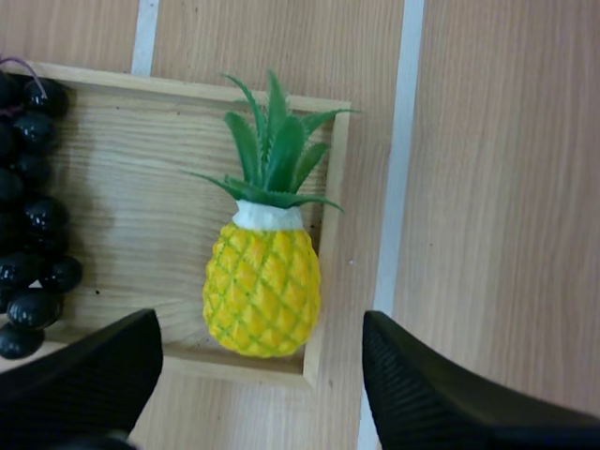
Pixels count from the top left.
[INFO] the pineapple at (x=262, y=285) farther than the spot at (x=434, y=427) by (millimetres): 89
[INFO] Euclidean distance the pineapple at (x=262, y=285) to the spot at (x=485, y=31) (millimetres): 202
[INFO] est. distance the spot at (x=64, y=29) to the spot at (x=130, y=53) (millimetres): 44
